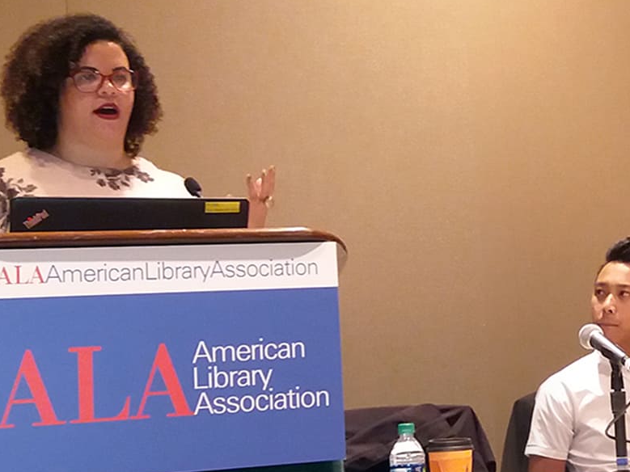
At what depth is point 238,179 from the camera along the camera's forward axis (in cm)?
347

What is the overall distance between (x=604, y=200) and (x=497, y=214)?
511mm

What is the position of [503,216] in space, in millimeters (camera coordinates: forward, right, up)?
(3848, 746, 78)

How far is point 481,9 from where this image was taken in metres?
3.91

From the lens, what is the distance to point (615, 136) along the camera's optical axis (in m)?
4.06

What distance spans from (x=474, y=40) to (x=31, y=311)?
2965 mm

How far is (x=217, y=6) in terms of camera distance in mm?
3500

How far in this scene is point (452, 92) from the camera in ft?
12.5

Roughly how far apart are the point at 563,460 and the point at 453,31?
67.9 inches

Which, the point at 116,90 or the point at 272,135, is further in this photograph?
the point at 272,135

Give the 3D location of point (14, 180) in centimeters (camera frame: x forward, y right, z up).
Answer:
(213, -66, 12)

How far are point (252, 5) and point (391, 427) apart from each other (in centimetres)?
164

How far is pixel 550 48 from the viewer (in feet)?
13.1

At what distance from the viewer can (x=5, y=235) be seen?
1.24 metres

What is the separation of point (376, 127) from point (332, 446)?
245 centimetres

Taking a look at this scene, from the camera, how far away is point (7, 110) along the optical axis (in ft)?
7.75

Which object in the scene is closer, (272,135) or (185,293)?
(185,293)

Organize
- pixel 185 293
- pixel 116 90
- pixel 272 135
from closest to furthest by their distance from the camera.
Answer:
pixel 185 293, pixel 116 90, pixel 272 135

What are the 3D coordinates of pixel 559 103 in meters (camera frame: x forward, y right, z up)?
(3.98, 1.00, 0.54)

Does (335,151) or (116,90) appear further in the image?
(335,151)

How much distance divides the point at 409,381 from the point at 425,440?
27.9 inches

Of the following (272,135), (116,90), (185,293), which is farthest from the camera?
(272,135)

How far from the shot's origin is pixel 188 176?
3.41 meters
